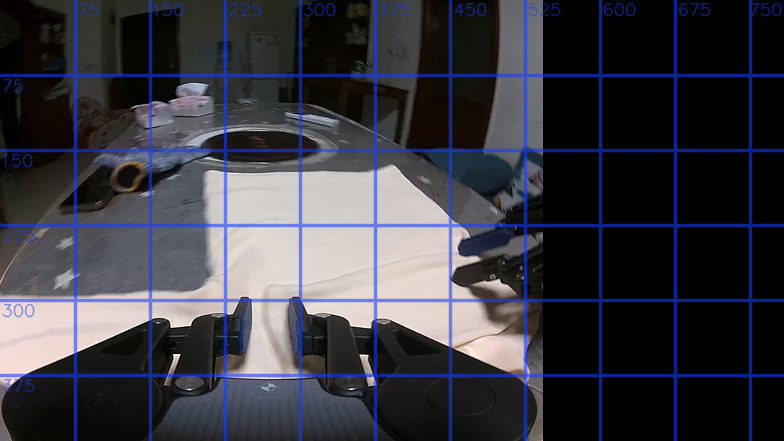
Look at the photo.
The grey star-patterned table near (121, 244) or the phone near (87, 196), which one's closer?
grey star-patterned table
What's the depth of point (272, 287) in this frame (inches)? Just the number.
7.2
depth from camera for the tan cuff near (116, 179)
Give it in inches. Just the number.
12.5
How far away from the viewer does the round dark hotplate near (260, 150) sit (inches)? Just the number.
19.6
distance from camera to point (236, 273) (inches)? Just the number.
7.6
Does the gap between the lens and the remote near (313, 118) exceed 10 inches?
Yep
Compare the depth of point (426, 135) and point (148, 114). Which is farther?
point (426, 135)
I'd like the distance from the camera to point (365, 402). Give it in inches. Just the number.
2.1
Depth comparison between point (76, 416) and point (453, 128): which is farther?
point (453, 128)
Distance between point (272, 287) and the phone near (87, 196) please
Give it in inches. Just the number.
11.2
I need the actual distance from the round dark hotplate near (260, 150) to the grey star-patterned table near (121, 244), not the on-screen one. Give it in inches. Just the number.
12.9
